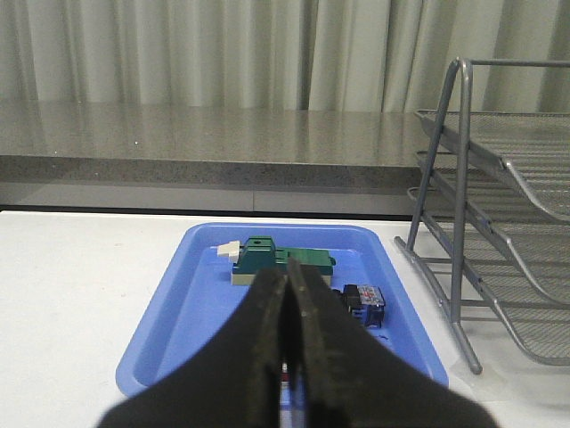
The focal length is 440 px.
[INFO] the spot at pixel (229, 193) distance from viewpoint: 71.8 centimeters.
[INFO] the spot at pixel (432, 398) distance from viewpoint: 6.3 centimeters.
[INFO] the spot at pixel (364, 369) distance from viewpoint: 7.0 centimeters.
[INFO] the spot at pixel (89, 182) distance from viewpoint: 70.5 centimeters.
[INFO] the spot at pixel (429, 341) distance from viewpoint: 39.0 centimeters.
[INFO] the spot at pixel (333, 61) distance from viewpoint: 117.1 centimeters.
